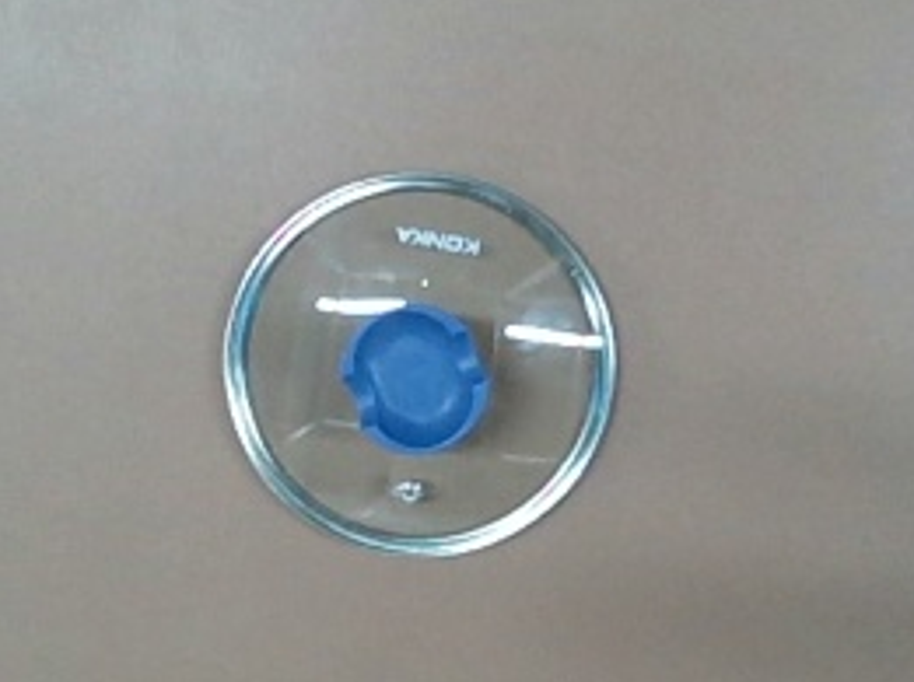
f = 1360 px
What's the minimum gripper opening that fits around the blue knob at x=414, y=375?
Approx. 0.051 m
